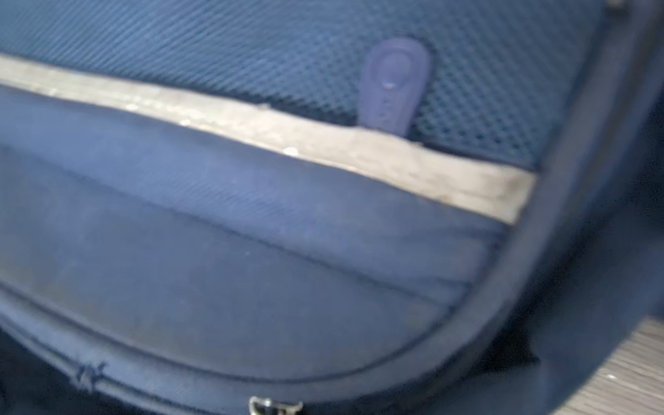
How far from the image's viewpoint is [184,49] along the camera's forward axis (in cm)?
7.5

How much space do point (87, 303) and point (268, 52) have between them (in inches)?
2.90

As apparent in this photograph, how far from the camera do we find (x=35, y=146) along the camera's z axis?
8.5 cm

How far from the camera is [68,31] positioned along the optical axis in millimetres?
83

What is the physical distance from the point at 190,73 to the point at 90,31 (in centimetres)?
3.3

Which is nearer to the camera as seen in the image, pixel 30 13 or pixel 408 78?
pixel 408 78

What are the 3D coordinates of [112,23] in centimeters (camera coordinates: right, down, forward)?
(-5.5, -4.3, 7.9)

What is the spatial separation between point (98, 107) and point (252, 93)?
4.3 centimetres

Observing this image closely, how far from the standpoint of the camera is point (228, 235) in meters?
0.08

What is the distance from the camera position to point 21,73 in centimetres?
8.6

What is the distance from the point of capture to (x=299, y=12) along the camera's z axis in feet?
0.23

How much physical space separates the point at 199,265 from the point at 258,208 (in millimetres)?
21

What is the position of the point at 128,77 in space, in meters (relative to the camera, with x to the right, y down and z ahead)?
(-0.050, -0.030, 0.078)

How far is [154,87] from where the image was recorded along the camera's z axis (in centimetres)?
7.6

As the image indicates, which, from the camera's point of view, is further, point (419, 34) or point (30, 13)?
point (30, 13)

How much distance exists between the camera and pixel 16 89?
0.09 m

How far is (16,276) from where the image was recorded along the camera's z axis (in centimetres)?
8.0

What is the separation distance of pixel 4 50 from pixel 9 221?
0.05 meters

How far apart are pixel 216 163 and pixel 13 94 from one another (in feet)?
0.23

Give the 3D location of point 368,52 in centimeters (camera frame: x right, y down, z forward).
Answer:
(0.6, -2.8, 6.7)
